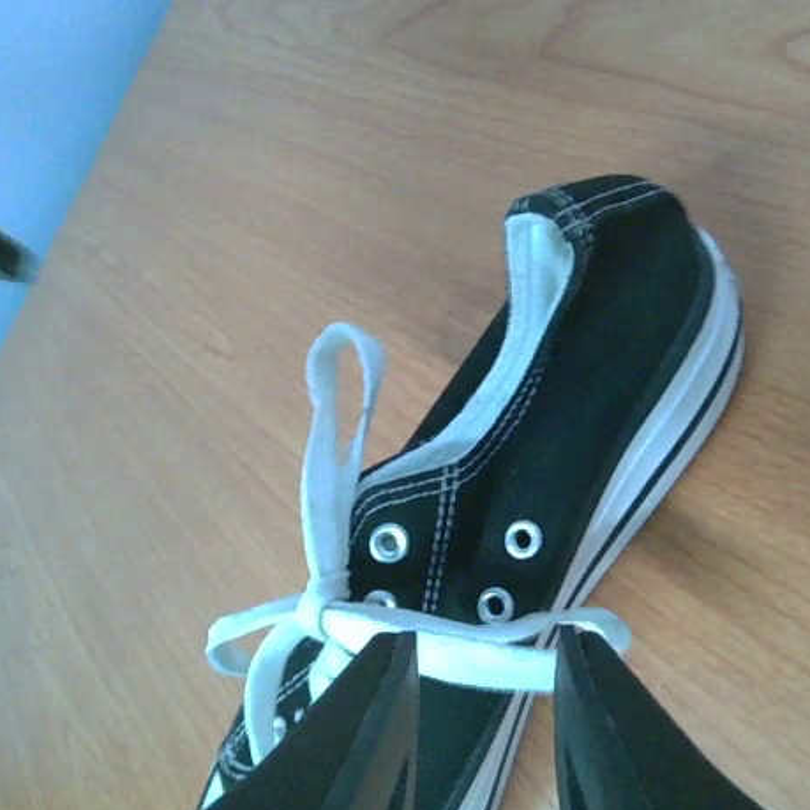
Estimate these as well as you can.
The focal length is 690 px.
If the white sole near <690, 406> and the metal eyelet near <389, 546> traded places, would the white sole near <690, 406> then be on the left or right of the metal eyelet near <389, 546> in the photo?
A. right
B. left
B
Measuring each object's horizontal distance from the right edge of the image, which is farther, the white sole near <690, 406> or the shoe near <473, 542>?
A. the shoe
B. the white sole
A
